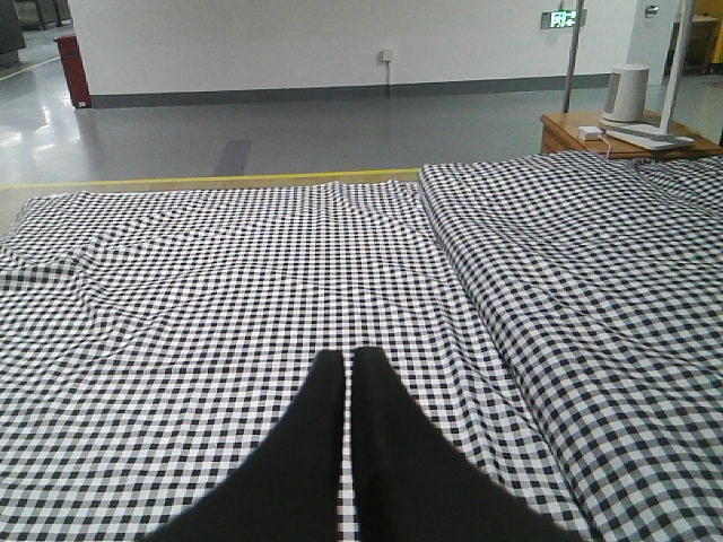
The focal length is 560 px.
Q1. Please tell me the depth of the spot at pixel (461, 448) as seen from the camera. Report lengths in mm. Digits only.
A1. 665

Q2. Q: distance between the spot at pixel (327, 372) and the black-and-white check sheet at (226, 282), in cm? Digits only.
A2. 95.8

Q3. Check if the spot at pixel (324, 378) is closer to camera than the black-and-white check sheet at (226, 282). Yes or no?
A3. yes

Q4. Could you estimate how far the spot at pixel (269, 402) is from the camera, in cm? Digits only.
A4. 74.4

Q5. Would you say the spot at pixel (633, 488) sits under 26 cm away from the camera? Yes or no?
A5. no

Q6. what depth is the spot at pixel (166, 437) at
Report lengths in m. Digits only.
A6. 0.694

